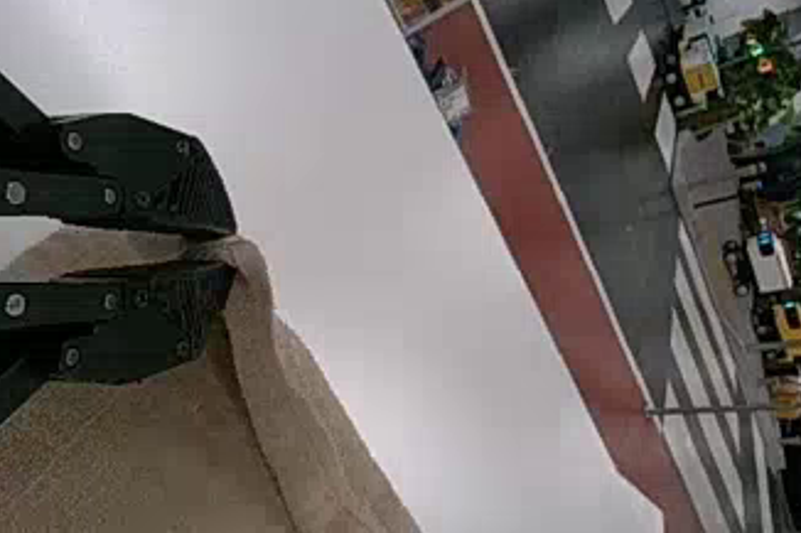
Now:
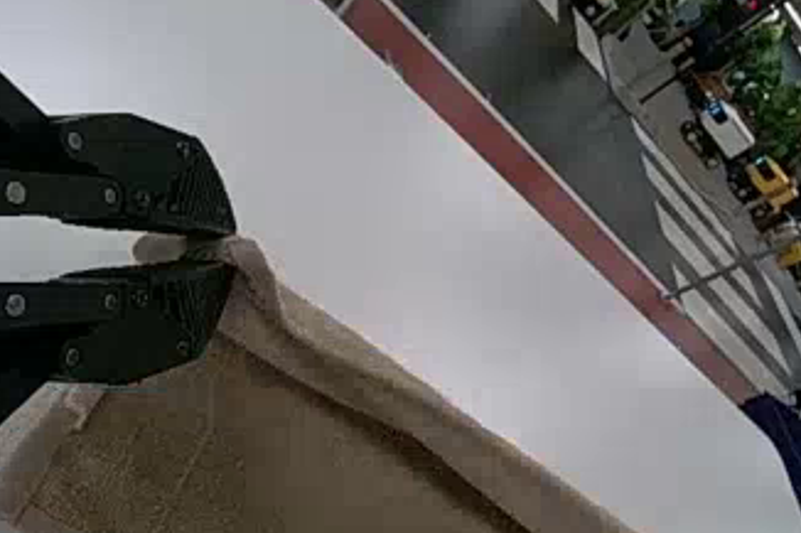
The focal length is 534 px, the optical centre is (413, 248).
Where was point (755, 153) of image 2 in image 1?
[788, 296]
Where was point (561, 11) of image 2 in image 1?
[651, 91]
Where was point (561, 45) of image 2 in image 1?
[638, 124]
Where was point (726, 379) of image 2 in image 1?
[675, 511]
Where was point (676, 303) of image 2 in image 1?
[658, 421]
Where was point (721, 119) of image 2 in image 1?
[766, 251]
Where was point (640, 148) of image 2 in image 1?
[677, 250]
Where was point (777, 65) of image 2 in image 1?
out of view
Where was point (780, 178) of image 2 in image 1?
out of view
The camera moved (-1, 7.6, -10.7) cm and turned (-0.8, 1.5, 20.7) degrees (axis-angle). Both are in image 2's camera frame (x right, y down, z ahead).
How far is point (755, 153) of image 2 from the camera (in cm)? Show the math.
Match in image 1: (788, 296)
Lens distortion: small
Without the rotation = (788, 296) rotated by (0.8, -1.5, -20.7) degrees = (760, 157)
Parallax in x = 760 - 755 = 5 px, too small to triangulate
Estimated depth ≈ 741.4 cm
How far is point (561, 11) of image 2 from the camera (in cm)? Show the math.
Match in image 1: (651, 91)
Lens distortion: small
Without the rotation = (651, 91) rotated by (0.8, -1.5, -20.7) degrees = (564, 13)
Parallax in x = 564 - 561 = 3 px, too small to triangulate
Estimated depth ≈ 684.0 cm
